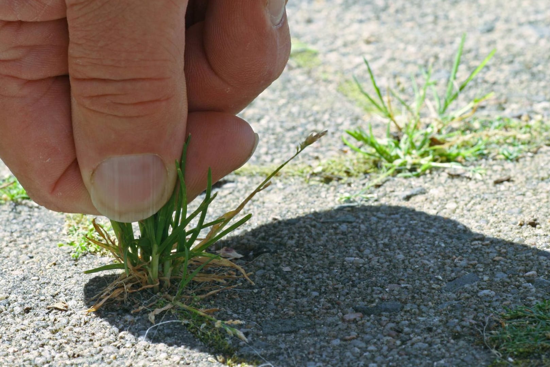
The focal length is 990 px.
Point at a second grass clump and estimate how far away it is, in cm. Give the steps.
Location: (420, 125)
Endpoints: (361, 153), (491, 93)
Span in the image = √((491 − 361)² + (153 − 93)²) = 143 px
Physical span ≈ 4.3 cm
Depth = focal length × physical span / span in the image = 990 × 4.3 / 143 = 29.8 cm
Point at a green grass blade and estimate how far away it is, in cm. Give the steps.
Location: (452, 76)
Endpoints: (442, 114), (465, 33)
Span in the image = √((465 − 442)² + (114 − 33)²) = 84 px
Physical span ≈ 2.6 cm
Depth = focal length × physical span / span in the image = 990 × 2.6 / 84 = 30.6 cm
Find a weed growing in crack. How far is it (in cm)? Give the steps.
Location: (177, 252)
Endpoints: (91, 310), (325, 131)
Span in the image = √((325 − 91)² + (310 − 131)²) = 295 px
Physical span ≈ 6.7 cm
Depth = focal length × physical span / span in the image = 990 × 6.7 / 295 = 22.5 cm
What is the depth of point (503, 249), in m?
0.238
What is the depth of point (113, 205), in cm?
20.6
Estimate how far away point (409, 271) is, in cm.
23.1
